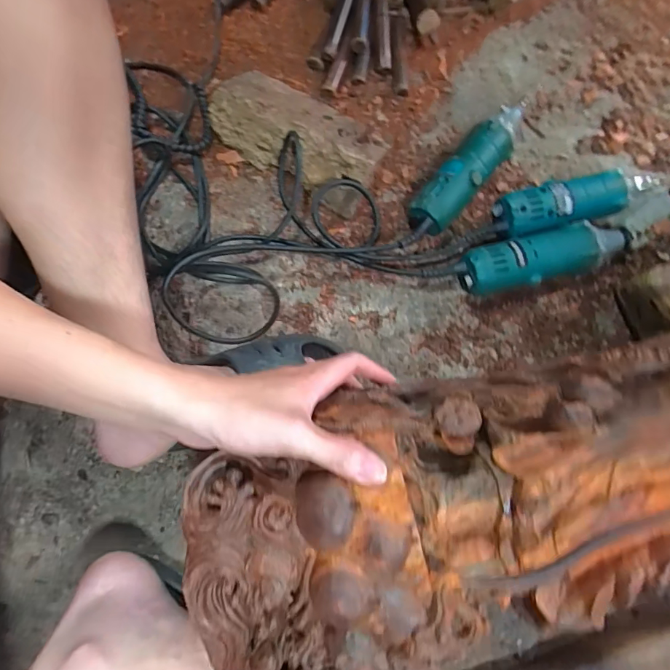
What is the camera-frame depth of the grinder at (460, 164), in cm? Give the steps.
Opposite edges: (521, 105), (411, 228)
True span across the line of sight: about 19.7 cm
Span in pixels = sqrt((521 - 411)^2 + (228 - 105)^2) = 165 px
Focal length: about 440 px
Depth = focal length * true span / span in pixels = 440 * 19.7 / 165 = 52.5 cm
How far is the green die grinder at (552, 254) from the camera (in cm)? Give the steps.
Opposite edges: (458, 278), (626, 237)
True span across the line of sight: about 19.5 cm
Span in pixels = sqrt((626 - 458)^2 + (278 - 237)^2) = 173 px
Depth = focal length * true span / span in pixels = 440 * 19.5 / 173 = 49.6 cm
